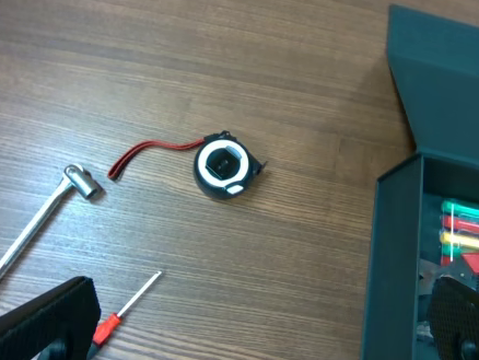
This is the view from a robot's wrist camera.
gripper advance to level with the screwdriver at (106, 327) (inches): 5.1
in-plane offset from the gripper's centerline to the screwdriver at (106, 327) (inches): 5.1 to the left and 6.7 down
